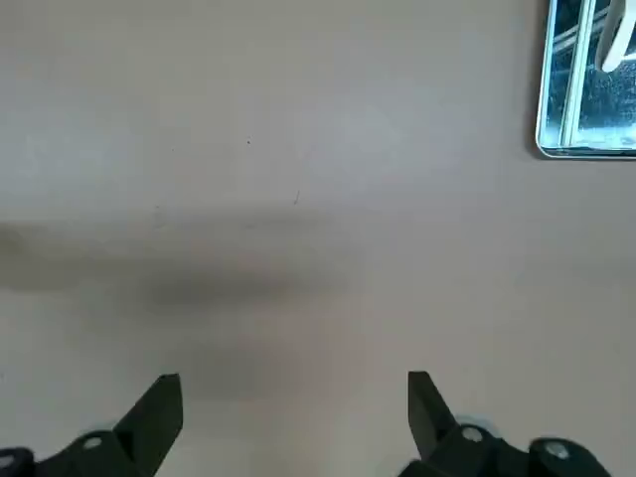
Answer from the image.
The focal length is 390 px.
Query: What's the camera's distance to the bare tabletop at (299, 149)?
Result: 514 mm
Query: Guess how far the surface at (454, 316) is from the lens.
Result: 550 mm
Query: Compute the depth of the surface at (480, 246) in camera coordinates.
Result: 532 mm
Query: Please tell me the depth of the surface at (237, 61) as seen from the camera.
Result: 496 mm
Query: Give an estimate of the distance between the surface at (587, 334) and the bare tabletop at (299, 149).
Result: 489 mm
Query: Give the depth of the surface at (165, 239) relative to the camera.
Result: 539 mm
